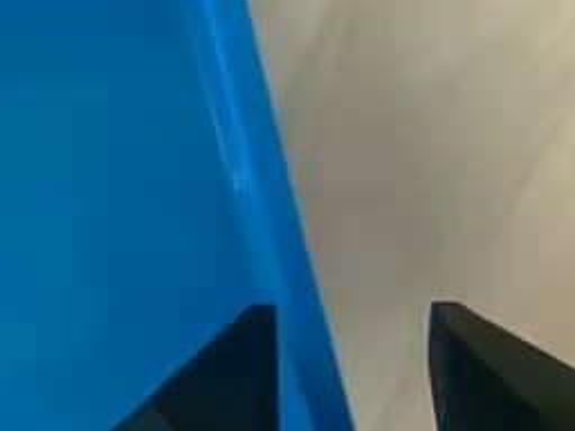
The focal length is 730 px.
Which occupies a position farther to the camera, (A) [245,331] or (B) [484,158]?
(B) [484,158]

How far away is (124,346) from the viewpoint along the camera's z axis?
0.479 feet

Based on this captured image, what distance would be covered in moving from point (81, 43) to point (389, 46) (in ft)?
0.19

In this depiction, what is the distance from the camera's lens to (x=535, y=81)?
13.5cm

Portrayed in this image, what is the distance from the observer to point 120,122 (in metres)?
0.14

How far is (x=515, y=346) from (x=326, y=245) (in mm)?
56

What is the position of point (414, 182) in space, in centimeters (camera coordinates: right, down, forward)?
(2.4, -0.6, 13.8)

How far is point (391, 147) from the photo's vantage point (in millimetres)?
138

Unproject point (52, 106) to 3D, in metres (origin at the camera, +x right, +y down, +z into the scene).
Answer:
(-0.046, -0.021, 0.142)

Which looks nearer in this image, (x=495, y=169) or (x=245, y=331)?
(x=245, y=331)

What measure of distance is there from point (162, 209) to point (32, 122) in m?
0.03

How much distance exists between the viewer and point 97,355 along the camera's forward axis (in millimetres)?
147

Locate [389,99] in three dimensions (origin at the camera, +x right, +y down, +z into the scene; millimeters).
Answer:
(19, -22, 137)

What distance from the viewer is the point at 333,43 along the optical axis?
0.14 m

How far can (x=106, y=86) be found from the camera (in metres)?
0.14

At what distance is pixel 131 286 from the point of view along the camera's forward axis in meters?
0.14

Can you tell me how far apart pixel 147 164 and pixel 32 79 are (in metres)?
0.03

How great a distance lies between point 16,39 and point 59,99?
0.047ft

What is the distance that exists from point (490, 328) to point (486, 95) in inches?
2.15

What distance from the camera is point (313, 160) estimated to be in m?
0.14
